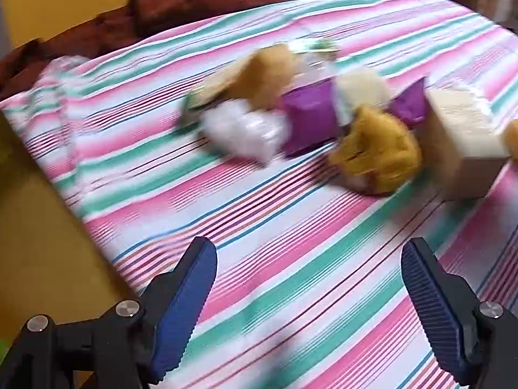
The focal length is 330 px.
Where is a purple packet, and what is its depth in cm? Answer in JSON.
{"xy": [308, 107], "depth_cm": 26.9}
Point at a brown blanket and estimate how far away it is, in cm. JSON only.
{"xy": [154, 8], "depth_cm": 59.3}
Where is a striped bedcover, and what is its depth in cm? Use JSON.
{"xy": [308, 370], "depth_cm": 16.3}
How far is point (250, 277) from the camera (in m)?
0.206
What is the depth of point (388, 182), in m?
0.255
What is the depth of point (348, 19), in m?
0.514
